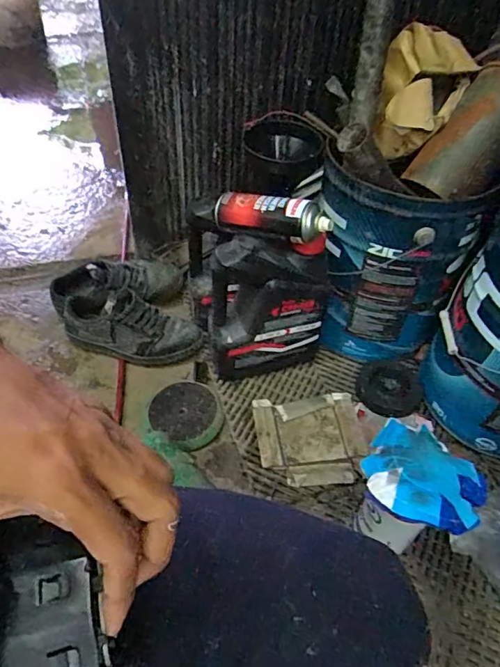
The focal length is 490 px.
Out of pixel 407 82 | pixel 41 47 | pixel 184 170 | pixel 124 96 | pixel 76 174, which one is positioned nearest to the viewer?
pixel 407 82

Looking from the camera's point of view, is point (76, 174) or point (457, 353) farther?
point (76, 174)

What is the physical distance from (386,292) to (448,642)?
20.51 inches

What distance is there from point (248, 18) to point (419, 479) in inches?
31.61

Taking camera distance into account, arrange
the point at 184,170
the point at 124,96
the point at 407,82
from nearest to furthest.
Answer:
1. the point at 407,82
2. the point at 124,96
3. the point at 184,170

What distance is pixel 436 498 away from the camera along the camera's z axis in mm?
552

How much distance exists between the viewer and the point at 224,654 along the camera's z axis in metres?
0.355

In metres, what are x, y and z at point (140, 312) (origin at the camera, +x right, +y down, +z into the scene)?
(-0.213, -0.041, 0.960)

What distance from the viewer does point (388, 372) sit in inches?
37.39

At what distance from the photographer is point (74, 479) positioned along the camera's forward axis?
0.753 feet

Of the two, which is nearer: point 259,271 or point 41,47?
point 259,271

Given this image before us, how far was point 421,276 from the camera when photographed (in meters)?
0.820

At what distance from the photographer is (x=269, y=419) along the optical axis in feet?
2.885

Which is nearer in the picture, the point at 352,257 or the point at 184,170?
the point at 352,257

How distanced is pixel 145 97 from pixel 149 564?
87.3 cm

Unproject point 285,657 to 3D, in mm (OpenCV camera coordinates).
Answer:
(26, 235, 357)

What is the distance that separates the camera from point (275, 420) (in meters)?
0.877

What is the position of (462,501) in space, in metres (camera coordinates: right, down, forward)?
(0.246, 0.195, 0.571)

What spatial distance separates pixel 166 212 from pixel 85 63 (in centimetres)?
145.7

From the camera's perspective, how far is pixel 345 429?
873 millimetres

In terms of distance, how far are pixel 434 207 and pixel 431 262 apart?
4.52 inches

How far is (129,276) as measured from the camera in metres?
1.028

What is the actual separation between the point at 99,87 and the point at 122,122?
51.00 inches
